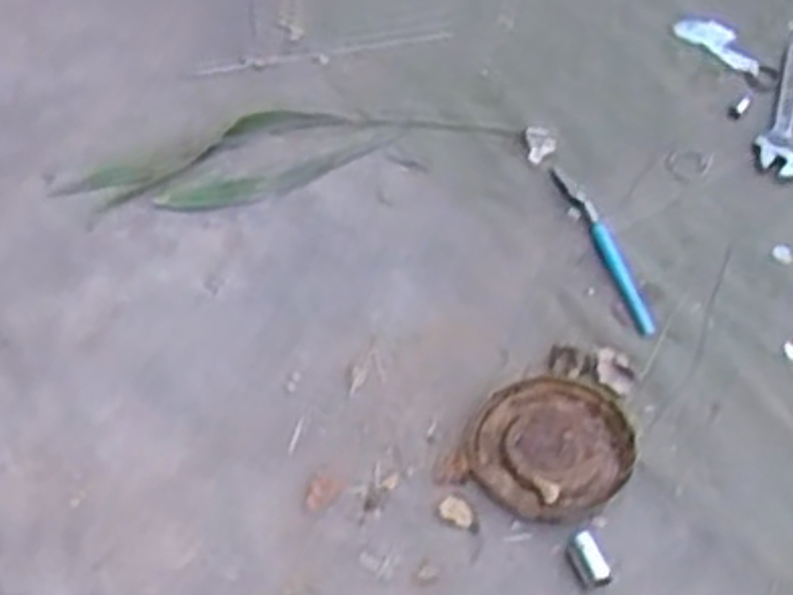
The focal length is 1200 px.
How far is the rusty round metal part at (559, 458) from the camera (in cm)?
90.7
